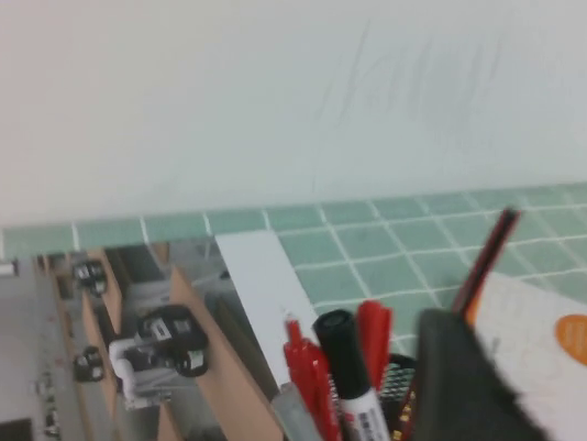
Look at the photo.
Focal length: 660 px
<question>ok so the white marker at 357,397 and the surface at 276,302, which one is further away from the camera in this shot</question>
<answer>The surface at 276,302.</answer>
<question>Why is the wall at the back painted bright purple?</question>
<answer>It isn't purple; it's whitish.</answer>
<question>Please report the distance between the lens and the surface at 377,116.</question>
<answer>51.3 cm.</answer>
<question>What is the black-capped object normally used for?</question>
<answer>Writing or drawing</answer>
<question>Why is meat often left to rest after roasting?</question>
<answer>Resting lets the juices settle back into the meat, so fewer run out when it is cut.</answer>
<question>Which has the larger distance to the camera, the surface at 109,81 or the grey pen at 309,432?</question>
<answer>The surface at 109,81.</answer>
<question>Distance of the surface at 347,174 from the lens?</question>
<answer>54.4 cm.</answer>
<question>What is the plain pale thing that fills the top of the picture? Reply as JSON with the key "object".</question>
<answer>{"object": "wall"}</answer>
